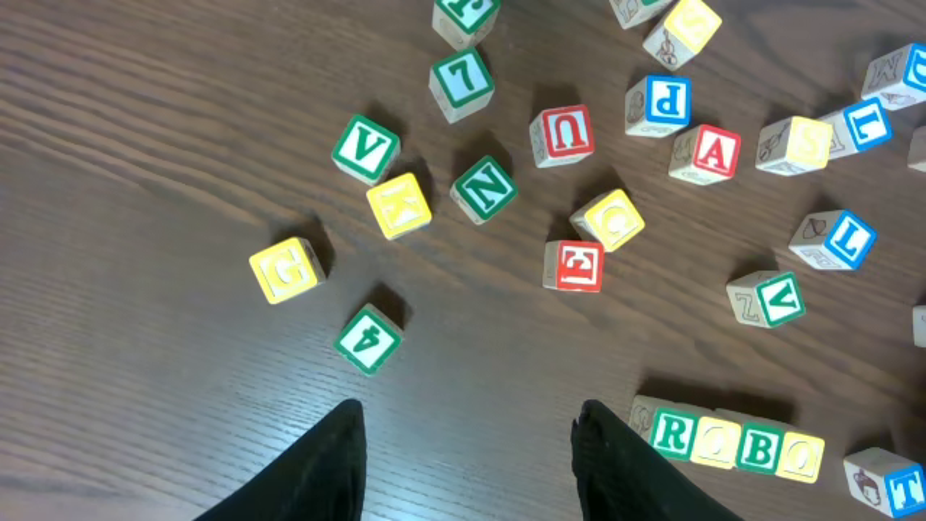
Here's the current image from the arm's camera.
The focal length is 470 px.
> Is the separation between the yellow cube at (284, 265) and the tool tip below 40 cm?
Yes
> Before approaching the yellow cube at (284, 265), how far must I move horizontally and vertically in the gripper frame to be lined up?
10.3 cm to the left, 4.8 cm down
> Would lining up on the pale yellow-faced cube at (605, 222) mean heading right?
Yes
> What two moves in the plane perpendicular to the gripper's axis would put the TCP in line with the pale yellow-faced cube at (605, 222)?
8.6 cm to the right, 3.4 cm down
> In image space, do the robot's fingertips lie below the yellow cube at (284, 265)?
Yes
